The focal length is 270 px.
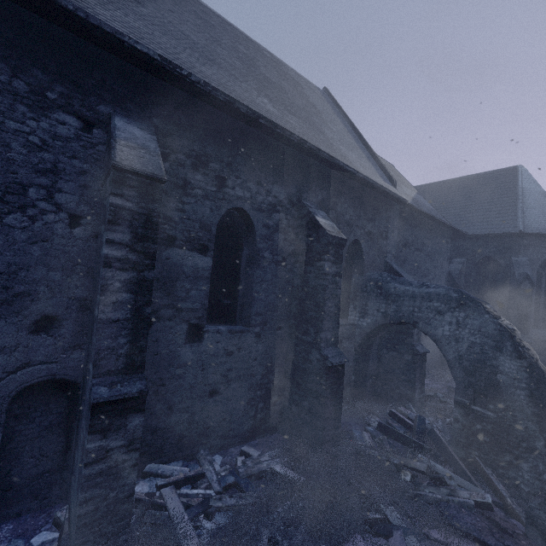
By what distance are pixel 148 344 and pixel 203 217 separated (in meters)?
2.63

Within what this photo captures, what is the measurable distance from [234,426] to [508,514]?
5.27m

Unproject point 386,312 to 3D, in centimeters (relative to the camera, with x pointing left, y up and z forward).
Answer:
(-330, -115, 791)

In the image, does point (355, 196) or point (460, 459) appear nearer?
point (460, 459)

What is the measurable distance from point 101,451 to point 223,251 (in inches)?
161

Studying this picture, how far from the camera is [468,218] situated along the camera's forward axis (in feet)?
52.6

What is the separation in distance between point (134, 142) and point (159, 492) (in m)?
5.54

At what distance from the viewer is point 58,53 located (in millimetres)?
4062

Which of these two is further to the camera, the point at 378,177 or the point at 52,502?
the point at 378,177

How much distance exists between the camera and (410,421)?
7.24m

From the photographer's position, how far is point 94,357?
3.39 metres

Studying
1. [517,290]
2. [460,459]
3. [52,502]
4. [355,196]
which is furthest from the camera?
[517,290]

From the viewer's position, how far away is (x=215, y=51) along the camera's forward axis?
7.20 meters

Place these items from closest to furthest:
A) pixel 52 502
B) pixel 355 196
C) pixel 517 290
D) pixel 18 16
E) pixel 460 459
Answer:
pixel 18 16 → pixel 52 502 → pixel 460 459 → pixel 355 196 → pixel 517 290

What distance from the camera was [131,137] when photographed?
13.7 ft

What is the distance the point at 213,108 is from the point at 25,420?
6203 millimetres

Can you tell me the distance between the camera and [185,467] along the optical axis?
5.05 meters

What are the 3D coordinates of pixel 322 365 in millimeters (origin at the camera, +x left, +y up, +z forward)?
(-1080, -2038, 6012)

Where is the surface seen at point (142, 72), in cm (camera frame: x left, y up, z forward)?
(228, 350, 475)

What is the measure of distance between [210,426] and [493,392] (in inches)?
233

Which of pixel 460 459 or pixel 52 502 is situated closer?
pixel 52 502

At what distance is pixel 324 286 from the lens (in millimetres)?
6188

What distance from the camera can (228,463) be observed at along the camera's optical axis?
18.2 feet
